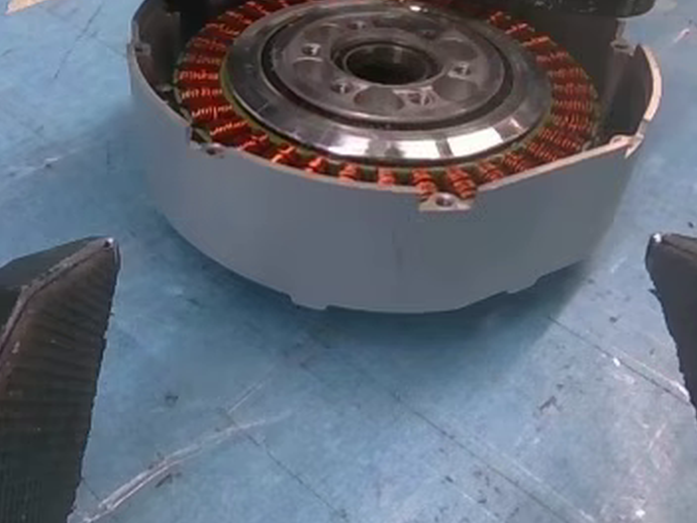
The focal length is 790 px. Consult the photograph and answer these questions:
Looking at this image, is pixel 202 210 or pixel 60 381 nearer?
pixel 60 381

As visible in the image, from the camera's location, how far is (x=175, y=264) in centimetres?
14.1

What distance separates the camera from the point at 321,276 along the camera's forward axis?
0.386ft

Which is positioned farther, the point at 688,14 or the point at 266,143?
the point at 688,14

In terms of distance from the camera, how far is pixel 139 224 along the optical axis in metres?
0.148

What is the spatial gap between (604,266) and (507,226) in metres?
0.041

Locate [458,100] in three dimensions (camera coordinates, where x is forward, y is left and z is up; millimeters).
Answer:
(135, -19, 28)

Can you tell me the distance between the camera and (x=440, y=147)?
0.125 meters

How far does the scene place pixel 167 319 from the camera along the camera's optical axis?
0.431 ft

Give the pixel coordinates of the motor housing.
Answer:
[387, 181]

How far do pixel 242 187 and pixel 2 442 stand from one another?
53mm

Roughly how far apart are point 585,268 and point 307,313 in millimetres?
52

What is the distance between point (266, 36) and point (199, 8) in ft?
0.059

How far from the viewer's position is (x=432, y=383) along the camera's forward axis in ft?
0.414

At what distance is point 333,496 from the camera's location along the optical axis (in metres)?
0.111

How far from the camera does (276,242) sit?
0.116 meters

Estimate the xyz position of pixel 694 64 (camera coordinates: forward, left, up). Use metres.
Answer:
(0.205, -0.090, 0.052)

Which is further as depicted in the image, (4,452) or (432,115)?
(432,115)
